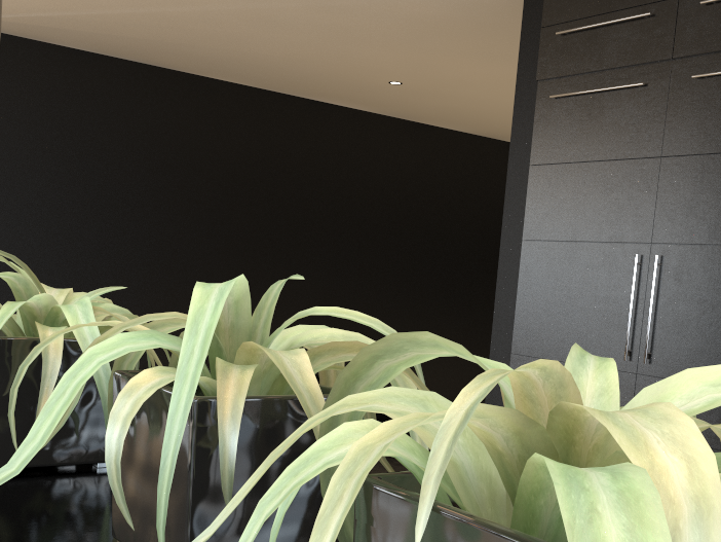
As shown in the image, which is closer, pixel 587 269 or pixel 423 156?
pixel 587 269

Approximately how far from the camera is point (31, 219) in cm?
645

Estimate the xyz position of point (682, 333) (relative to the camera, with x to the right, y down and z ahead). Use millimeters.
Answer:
(1251, 245, 3531)

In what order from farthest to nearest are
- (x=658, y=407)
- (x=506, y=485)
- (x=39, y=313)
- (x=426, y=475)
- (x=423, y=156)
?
(x=423, y=156) > (x=39, y=313) > (x=506, y=485) > (x=658, y=407) > (x=426, y=475)

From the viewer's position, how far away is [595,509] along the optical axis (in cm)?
27

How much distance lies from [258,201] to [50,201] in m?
1.70

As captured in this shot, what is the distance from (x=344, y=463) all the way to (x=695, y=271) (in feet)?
11.2

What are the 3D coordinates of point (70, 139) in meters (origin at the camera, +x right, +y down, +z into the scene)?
(-2.08, -0.93, 6.60)

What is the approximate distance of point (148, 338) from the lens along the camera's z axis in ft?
2.32

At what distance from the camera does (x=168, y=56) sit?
21.7 feet

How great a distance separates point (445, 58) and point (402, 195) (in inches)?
98.6

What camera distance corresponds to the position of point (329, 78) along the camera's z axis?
6.95 metres

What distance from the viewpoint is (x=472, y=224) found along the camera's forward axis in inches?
354

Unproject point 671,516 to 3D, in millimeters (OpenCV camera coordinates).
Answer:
(105, 83, 301)

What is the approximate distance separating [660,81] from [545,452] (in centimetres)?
360

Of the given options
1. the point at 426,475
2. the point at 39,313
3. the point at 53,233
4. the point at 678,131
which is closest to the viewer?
the point at 426,475

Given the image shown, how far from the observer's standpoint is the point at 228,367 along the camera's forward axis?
0.63 metres

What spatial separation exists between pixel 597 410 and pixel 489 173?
887 cm

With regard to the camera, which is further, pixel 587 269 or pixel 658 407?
pixel 587 269

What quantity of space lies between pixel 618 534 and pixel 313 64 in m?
6.45

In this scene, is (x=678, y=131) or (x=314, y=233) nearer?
(x=678, y=131)

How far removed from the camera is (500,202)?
9205mm

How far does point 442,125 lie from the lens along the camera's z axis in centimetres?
864
